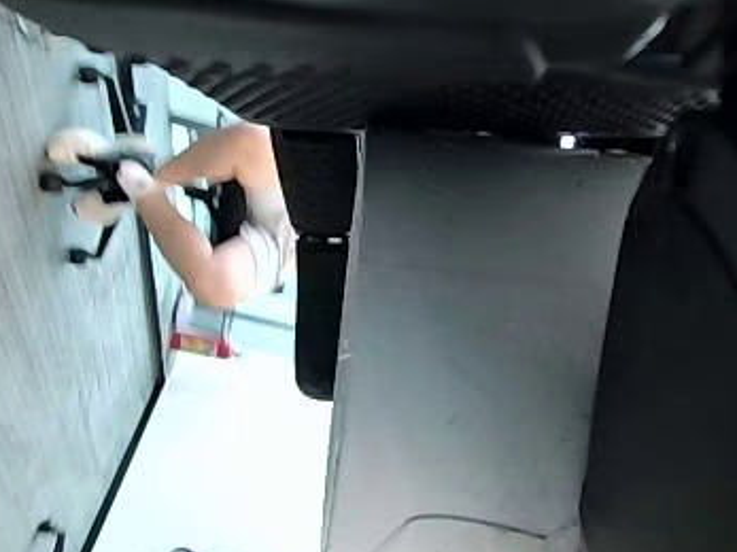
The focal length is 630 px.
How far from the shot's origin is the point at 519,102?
2.80 inches

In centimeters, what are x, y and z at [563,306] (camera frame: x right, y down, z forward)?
(2.4, 0.4, 7.5)

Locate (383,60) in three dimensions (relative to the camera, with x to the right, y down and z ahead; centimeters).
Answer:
(0.2, -1.7, 5.3)

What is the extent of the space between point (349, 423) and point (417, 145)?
0.037 m

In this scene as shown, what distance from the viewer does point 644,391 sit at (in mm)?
58

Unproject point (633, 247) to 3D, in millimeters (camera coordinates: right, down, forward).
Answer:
(27, -3, 61)

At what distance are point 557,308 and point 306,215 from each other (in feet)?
0.193

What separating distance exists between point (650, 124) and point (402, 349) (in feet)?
0.133

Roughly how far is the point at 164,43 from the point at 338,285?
6.8cm

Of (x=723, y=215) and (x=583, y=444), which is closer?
(x=723, y=215)

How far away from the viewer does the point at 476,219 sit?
78mm

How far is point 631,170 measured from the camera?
0.247 feet

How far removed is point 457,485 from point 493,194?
38 mm

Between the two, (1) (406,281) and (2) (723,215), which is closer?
(2) (723,215)

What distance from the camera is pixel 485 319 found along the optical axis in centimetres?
7.7

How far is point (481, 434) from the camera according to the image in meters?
0.078

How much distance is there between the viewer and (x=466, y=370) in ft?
0.255

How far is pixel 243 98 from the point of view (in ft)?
0.264

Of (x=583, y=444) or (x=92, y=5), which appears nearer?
(x=92, y=5)

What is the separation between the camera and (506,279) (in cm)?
7.7
